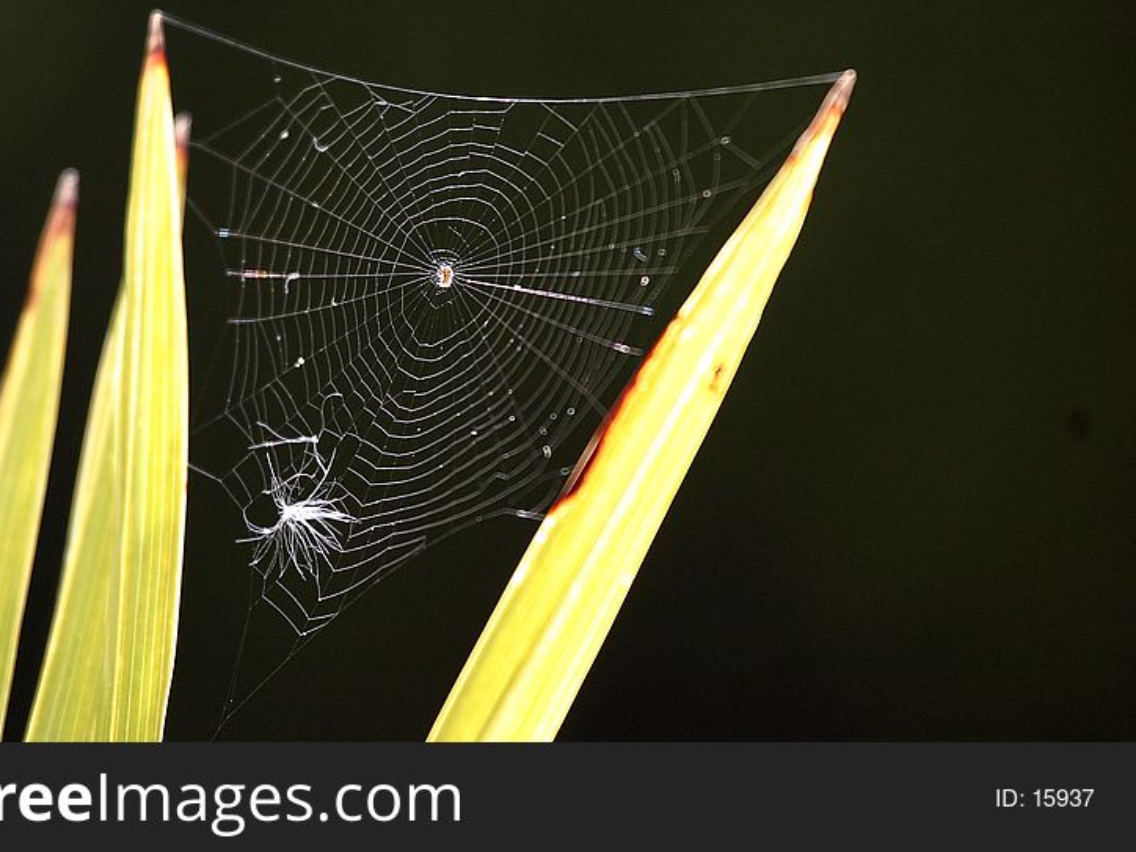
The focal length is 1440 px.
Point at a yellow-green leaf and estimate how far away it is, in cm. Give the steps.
Pixel: (148, 416)
Edge pixels: (142, 736), (154, 14)
Size in the image = sqrt((154 - 142)^2 + (736 - 14)^2) = 722 px
True size: about 11.0 cm
Depth = focal length * true size / size in the image = 1440 * 11.0 / 722 = 21.9 cm
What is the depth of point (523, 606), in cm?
21.6
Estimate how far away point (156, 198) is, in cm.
22.0
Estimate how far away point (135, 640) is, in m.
0.22
